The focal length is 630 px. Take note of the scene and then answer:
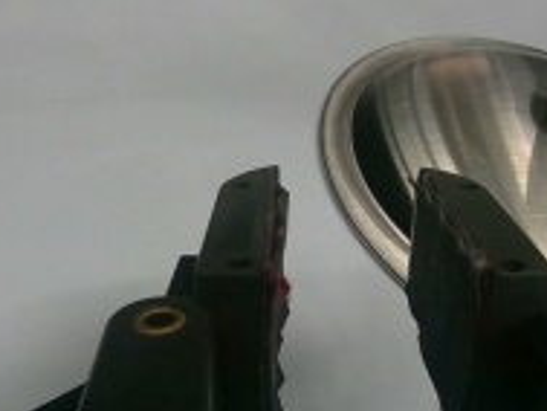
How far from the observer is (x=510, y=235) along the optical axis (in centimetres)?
7.2

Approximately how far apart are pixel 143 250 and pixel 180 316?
0.084 meters

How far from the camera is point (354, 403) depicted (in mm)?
130

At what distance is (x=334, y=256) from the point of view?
157 millimetres

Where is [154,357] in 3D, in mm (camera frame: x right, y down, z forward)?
(-12, 15, 62)

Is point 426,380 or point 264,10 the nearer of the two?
point 426,380

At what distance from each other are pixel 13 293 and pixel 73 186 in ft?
0.112

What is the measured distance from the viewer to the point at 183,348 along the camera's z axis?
0.206ft

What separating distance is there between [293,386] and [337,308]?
0.076 ft

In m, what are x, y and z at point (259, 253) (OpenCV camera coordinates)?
(-0.002, 0.006, 0.074)

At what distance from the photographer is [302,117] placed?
19.4cm

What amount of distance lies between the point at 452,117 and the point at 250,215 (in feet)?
0.436

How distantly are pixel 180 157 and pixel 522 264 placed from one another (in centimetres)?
12.1

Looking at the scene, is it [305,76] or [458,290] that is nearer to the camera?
[458,290]

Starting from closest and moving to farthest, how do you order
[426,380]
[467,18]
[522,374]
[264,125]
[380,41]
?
[522,374], [426,380], [264,125], [380,41], [467,18]

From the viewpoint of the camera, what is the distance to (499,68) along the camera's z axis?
0.728ft

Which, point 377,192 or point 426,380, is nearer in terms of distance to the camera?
point 426,380

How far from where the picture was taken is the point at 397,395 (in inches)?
5.21

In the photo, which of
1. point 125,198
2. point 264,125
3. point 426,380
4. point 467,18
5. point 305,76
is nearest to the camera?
point 426,380

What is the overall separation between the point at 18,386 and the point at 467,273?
0.093m

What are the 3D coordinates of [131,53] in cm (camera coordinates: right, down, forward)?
(-4.5, -4.9, 20.3)

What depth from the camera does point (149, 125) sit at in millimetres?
180

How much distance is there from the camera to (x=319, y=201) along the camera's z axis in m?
0.170
